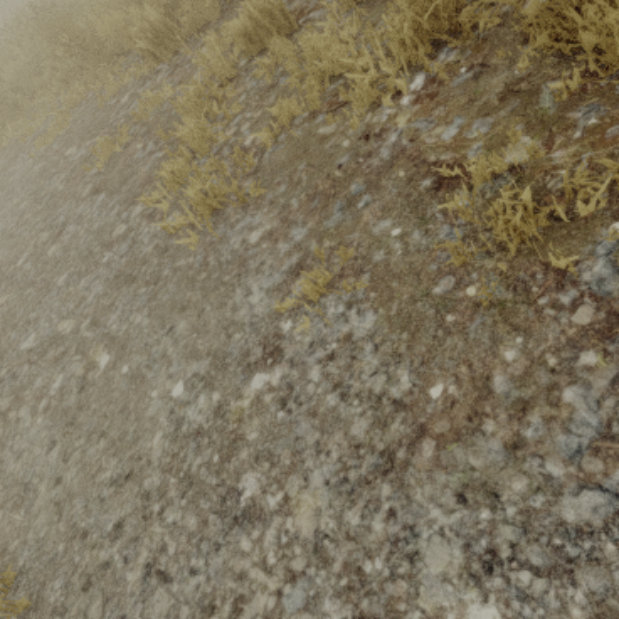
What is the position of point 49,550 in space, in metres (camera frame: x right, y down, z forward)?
(-1.05, 0.98, 2.34)

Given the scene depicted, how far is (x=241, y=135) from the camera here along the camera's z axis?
3.42 meters

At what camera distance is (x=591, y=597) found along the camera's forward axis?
1.12 metres

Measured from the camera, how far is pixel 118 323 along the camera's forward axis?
3.05 metres

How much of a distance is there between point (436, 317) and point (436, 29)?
1.66 meters

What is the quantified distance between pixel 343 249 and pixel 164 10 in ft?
15.5

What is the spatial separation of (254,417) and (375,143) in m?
1.35

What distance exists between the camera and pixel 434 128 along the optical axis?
226cm

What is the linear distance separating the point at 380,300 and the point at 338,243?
42 cm

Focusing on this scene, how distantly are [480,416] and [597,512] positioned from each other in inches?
14.6

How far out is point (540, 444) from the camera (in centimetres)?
134

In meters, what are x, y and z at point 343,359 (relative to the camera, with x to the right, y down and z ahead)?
(0.13, 0.17, 1.89)

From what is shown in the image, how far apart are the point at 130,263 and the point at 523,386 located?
261cm

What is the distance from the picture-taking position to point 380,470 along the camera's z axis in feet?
5.19

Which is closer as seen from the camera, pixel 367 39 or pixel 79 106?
pixel 367 39

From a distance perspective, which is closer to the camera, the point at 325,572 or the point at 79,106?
the point at 325,572

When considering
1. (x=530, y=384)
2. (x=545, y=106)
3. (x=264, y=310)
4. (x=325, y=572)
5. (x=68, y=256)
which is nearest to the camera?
(x=530, y=384)

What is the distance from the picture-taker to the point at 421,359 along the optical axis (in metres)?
1.69

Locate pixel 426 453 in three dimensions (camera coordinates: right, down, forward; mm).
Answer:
(333, 400, 1518)

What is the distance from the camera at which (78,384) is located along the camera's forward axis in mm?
2953

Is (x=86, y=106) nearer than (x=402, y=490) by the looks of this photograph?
No

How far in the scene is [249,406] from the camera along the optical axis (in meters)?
2.06

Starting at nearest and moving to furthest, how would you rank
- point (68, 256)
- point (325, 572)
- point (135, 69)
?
point (325, 572) < point (68, 256) < point (135, 69)
